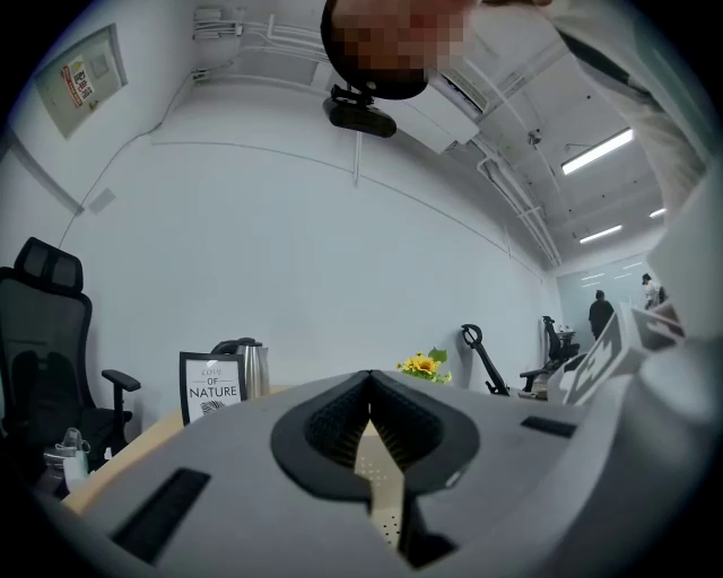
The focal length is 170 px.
Prompt: At which pixel can you see the steel kettle, and how far away, in feet? If something is missing from the image, reply "absent".
Response: (253, 367), 1.5 feet

Prompt: Check whether the surface at (508, 378) lies at a greater depth than the surface at (436, 318). Write 1 for yes and 0 for no.
Response: 1

